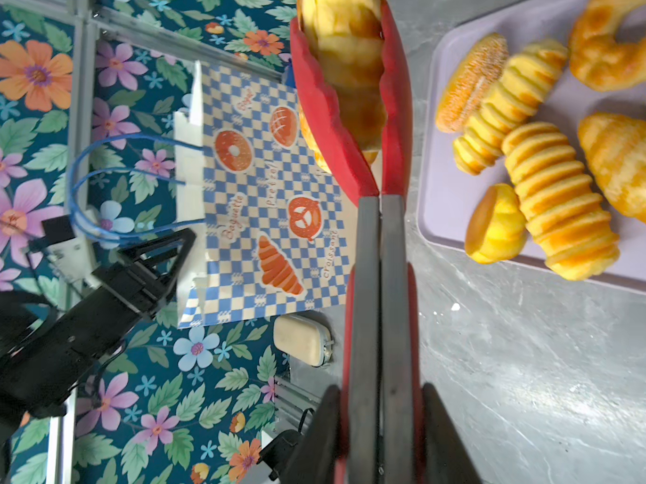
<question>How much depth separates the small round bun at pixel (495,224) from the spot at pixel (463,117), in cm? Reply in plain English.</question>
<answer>The spot at pixel (463,117) is 5.2 centimetres farther back.</answer>
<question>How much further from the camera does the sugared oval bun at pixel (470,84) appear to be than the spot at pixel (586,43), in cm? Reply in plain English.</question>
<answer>Estimated 6.8 centimetres.</answer>
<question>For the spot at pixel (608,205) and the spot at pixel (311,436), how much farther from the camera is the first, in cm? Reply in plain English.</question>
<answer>17.5 centimetres more distance.</answer>
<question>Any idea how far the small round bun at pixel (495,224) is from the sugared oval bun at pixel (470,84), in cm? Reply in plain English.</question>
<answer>Roughly 14.6 centimetres in a straight line.</answer>
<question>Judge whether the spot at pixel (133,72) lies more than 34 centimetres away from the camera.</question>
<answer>Yes</answer>
